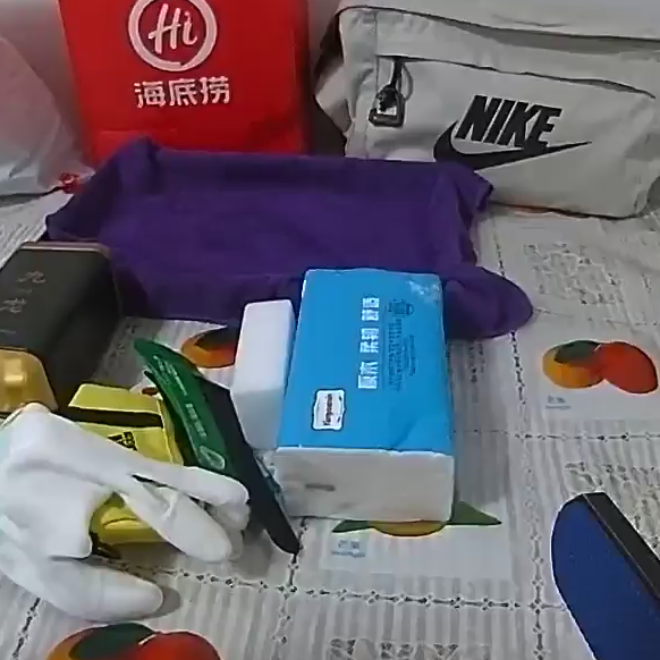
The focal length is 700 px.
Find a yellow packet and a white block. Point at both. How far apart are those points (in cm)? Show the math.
Yellow packet: at (130, 417), depth ≈ 38.2 cm
White block: at (265, 369), depth ≈ 38.7 cm
Offset in the image plane ≈ 8.0 cm
Depth offset = 38.7 − 38.2 = 0.5 cm
Total distance = √(offset in the image plane² + depth offset²) = √(8.0² + 0.5²) = 8.0 cm
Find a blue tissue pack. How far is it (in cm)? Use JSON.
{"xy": [367, 383], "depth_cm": 35.6}
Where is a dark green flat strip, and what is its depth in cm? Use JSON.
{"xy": [213, 429], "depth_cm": 39.8}
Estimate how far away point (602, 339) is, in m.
0.45
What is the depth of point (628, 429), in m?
0.38
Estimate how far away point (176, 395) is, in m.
0.40
